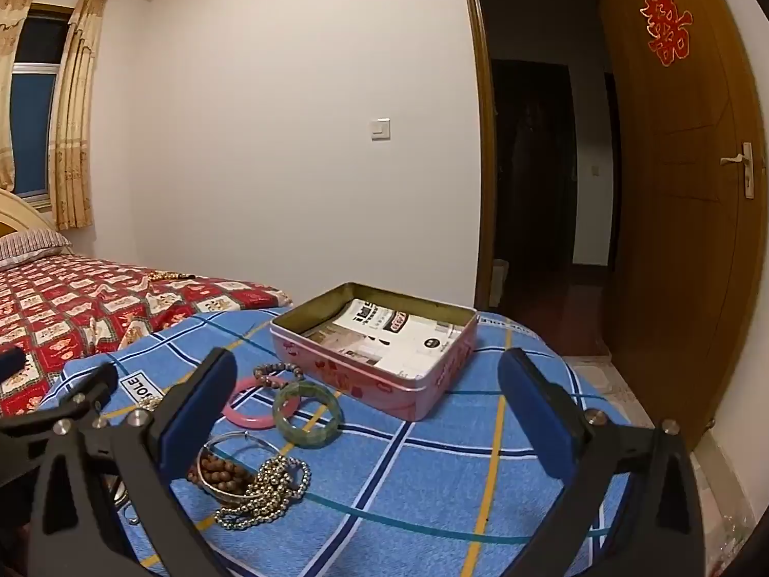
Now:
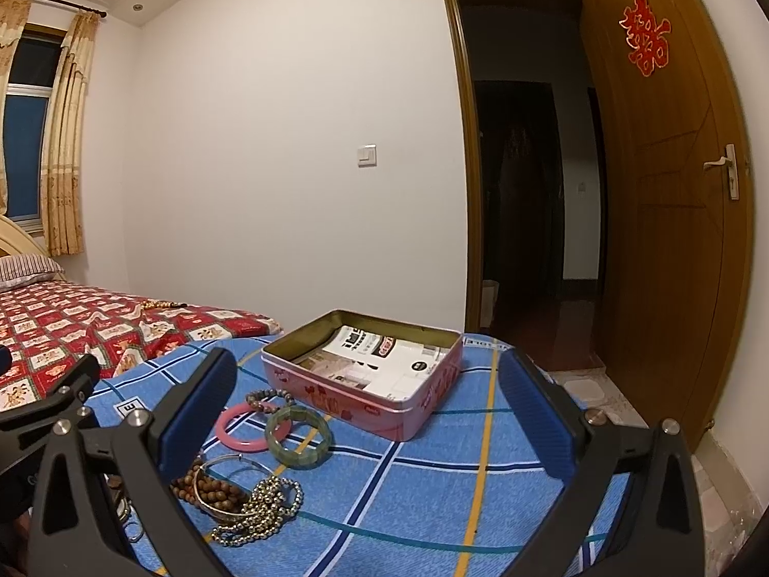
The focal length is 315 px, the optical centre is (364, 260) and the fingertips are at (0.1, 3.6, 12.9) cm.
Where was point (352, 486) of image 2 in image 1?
[362, 467]
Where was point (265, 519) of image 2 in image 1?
[271, 502]
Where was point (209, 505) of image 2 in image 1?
[212, 486]
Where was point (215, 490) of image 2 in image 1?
[219, 470]
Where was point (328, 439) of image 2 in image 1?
[337, 416]
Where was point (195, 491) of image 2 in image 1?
[198, 470]
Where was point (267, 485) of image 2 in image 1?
[273, 466]
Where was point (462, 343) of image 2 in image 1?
[476, 321]
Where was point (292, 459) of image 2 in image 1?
[299, 437]
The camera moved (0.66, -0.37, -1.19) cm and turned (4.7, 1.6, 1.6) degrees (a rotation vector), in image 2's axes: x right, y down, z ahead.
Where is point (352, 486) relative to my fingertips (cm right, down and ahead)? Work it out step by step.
Match in image 1: (362, 467)
Lens distortion: too large to triangulate
Depth ≈ 19.6 cm
Right of the camera ≈ -0.9 cm
Down from the camera ≈ 17.4 cm
Offset = (right, down, depth) − fingertips = (-0.9, 17.4, 19.6) − (0.1, 3.6, 12.9) = (-1.0, 13.8, 6.7) cm
Is that point where the fingertips would close? no
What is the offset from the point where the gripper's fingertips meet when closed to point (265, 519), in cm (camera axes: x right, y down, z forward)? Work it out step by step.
Match in image 1: (271, 502)
Lens distortion: too large to triangulate
Depth ≈ 15.4 cm
Right of the camera ≈ -6.8 cm
Down from the camera ≈ 17.9 cm
Offset = (right, down, depth) − fingertips = (-6.8, 17.9, 15.4) − (0.1, 3.6, 12.9) = (-6.9, 14.3, 2.5) cm
Is that point where the fingertips would close? no
